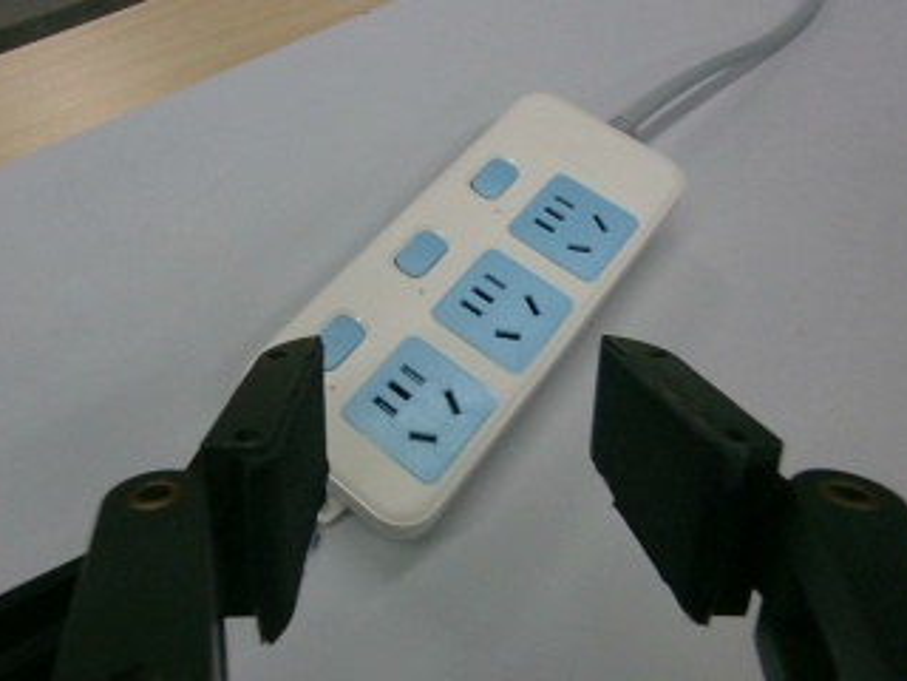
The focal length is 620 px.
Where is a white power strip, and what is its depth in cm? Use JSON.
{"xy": [446, 319], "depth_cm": 19.3}
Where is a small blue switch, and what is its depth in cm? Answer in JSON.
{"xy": [497, 177], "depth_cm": 21.9}
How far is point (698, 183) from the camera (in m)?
0.263
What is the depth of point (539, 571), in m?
0.189
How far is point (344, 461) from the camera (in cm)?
17.2
